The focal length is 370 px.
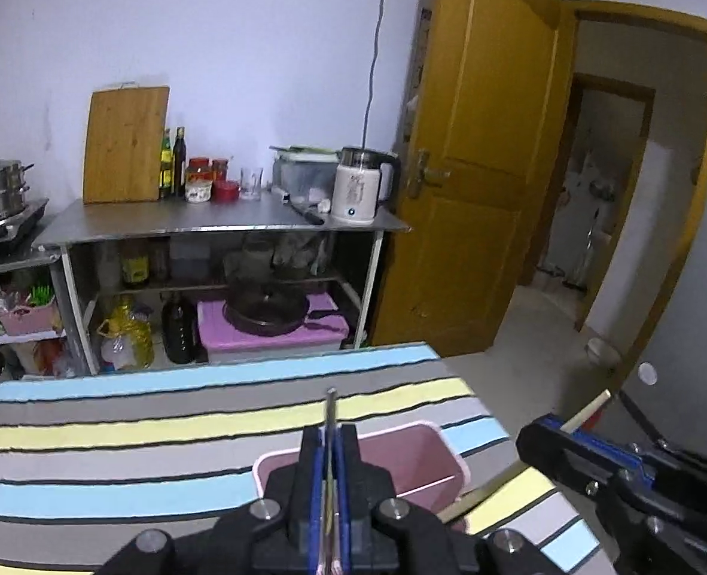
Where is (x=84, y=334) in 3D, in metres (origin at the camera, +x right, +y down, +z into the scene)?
(-0.867, 0.123, 0.950)

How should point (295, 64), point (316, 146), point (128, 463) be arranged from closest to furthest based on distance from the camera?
point (128, 463)
point (295, 64)
point (316, 146)

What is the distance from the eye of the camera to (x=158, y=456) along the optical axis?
0.33 metres

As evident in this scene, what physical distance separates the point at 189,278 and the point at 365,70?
1.11m

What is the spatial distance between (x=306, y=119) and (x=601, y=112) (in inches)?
111.61

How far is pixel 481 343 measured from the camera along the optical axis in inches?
76.34

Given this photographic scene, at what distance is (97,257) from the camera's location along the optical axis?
3.662 feet

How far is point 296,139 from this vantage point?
4.568 feet

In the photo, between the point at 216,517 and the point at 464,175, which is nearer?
the point at 216,517

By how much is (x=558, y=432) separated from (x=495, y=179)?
150.9cm

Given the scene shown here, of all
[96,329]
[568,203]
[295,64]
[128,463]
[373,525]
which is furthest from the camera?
[568,203]

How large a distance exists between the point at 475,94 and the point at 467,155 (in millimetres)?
252

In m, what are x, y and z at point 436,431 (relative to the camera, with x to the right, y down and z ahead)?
(0.066, 0.111, 0.267)

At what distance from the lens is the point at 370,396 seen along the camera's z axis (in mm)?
498

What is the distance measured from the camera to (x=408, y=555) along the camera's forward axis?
0.188 feet

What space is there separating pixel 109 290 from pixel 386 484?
142.9 centimetres

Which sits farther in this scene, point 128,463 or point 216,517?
point 128,463

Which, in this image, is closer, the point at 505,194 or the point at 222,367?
the point at 222,367

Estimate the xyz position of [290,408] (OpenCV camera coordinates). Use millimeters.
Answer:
(-81, 155, 452)

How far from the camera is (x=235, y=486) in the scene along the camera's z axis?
32.2cm

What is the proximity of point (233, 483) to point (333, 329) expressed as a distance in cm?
99.0

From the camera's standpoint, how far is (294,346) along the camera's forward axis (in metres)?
1.24

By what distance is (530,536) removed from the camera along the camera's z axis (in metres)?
0.30
